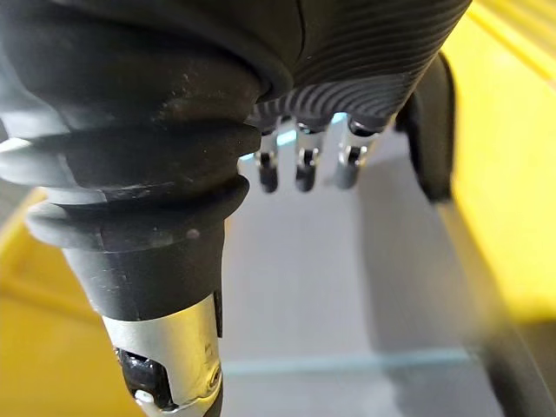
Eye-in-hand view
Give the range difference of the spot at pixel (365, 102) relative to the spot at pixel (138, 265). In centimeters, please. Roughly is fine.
3 cm
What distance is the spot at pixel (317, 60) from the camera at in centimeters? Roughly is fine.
7 cm
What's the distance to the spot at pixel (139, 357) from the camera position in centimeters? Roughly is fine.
8 cm
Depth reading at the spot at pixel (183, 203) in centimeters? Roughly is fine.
6 cm
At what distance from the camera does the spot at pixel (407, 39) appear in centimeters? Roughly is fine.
7 cm
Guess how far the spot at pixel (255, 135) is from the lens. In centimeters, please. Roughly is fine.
7 cm
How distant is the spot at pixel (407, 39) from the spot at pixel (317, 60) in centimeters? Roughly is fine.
2 cm
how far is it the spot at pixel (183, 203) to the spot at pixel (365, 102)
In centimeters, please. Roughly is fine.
8 cm
